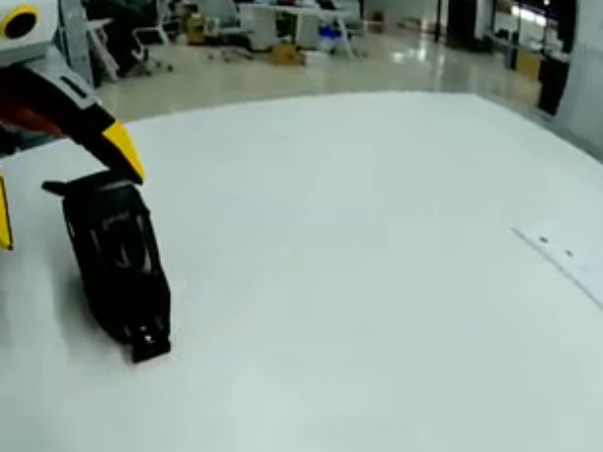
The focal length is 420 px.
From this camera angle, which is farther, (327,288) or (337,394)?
(327,288)

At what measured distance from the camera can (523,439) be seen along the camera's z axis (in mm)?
190

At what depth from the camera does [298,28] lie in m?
4.352

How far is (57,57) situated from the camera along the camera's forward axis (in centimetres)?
26.3

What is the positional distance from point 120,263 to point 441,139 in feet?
1.723

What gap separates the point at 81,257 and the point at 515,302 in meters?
0.309

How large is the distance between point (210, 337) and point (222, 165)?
26.3 centimetres

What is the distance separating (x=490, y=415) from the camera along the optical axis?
0.202 m

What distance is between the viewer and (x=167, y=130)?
56.2 centimetres

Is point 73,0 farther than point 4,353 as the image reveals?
Yes

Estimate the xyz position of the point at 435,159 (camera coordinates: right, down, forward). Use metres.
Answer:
(0.181, -0.090, 0.528)

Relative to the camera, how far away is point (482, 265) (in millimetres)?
328

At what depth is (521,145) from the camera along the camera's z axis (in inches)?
25.17

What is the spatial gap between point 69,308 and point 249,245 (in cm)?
14.9

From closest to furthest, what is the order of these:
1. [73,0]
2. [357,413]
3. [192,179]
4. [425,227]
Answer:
[357,413] → [425,227] → [192,179] → [73,0]

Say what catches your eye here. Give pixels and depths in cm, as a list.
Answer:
- tape measure [116,259]: 21.7 cm

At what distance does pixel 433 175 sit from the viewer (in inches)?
19.06

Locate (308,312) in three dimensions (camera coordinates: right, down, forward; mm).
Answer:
(5, 56, 269)
